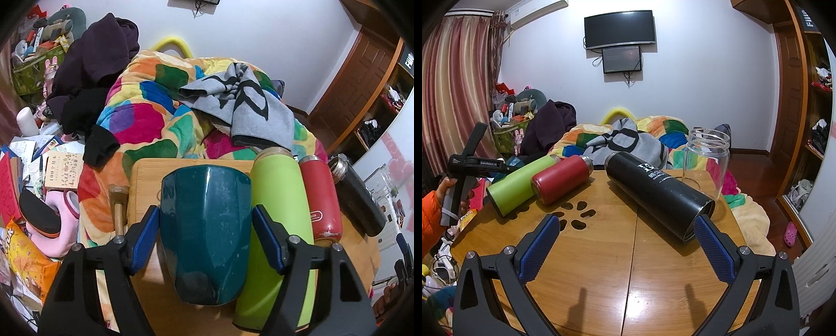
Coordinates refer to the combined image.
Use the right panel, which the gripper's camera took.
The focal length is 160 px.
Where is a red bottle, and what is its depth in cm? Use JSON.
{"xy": [563, 178], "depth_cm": 27.2}
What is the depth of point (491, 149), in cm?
143.0
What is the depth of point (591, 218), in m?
0.240
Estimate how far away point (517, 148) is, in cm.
105.3
